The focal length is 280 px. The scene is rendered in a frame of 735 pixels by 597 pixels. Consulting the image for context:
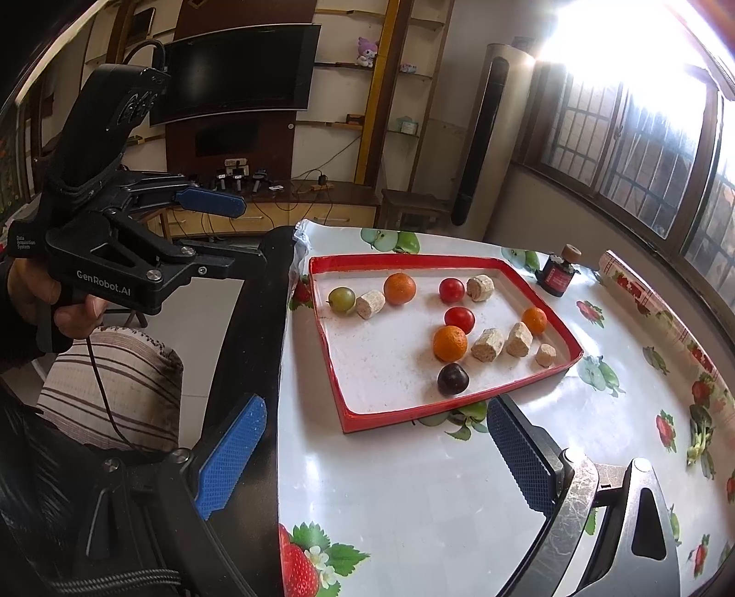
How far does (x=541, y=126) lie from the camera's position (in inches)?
58.60

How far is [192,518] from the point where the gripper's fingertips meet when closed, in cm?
9.7

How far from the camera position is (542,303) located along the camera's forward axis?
34.5 cm

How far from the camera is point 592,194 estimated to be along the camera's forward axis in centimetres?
124.1

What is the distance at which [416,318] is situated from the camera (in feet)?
1.028

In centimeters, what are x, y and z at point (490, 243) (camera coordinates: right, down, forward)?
(97.6, -61.4, 218.6)

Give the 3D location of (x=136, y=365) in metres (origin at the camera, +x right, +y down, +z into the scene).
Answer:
(-0.396, 0.082, 0.340)

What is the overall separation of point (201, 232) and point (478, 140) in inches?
78.65

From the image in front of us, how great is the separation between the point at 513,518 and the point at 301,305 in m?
0.285

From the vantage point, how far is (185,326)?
1.167 meters

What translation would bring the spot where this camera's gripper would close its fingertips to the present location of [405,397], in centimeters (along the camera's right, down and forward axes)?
(2.6, 3.3, 10.6)

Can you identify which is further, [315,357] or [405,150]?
[405,150]

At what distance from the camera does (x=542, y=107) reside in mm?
1378

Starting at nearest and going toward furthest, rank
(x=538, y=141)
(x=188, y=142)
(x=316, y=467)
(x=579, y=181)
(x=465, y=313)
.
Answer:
(x=316, y=467)
(x=465, y=313)
(x=579, y=181)
(x=188, y=142)
(x=538, y=141)

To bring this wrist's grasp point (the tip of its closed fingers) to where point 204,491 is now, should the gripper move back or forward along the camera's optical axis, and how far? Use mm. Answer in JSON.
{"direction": "back", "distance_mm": 72}

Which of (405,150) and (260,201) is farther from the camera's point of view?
(405,150)

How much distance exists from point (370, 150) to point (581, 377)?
2047 millimetres

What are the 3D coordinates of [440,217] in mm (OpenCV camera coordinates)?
(397, -595, 1611)

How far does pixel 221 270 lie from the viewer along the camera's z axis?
0.427 ft

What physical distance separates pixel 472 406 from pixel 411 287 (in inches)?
5.60

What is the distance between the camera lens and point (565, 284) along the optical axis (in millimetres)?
413

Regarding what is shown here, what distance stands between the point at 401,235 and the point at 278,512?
40.0 cm

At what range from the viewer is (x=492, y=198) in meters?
1.858

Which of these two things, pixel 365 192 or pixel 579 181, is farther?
pixel 365 192

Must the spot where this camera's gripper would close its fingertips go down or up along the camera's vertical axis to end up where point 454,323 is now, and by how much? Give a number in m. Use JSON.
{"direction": "up", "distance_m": 0.029}

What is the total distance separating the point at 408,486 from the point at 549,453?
14.0 cm

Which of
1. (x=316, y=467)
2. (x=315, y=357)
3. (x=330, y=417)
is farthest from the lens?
(x=315, y=357)
